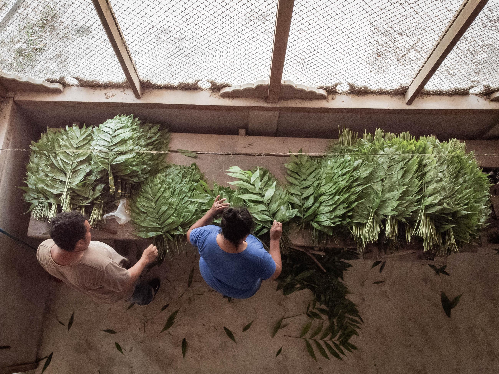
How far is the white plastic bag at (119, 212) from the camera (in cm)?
216.4
